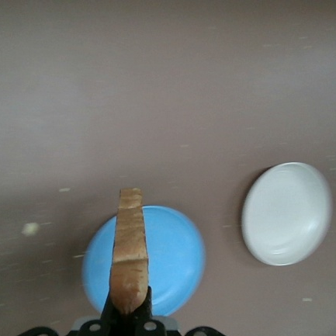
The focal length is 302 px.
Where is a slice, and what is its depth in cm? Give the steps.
Position in the image: (130, 256)
Endpoints: (113, 250), (146, 252)
Size in pixels = √((146 − 113)² + (252 − 250)²) = 33 px
Physical size ≈ 1.7 cm
Distance from the camera = focal length × physical size / size in pixels = 302 × 1.7 / 33 = 15.6 cm
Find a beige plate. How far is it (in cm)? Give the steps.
Position in the image: (285, 213)
Endpoints: (286, 163), (286, 265)
Size in pixels = 265 − 163 = 102 px
Physical size ≈ 19.8 cm
Distance from the camera = focal length × physical size / size in pixels = 302 × 19.8 / 102 = 58.6 cm
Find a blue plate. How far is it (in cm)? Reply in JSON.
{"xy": [177, 260], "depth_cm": 52.2}
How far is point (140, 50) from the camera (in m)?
0.46
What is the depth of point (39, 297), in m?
0.46
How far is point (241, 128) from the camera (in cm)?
53.5
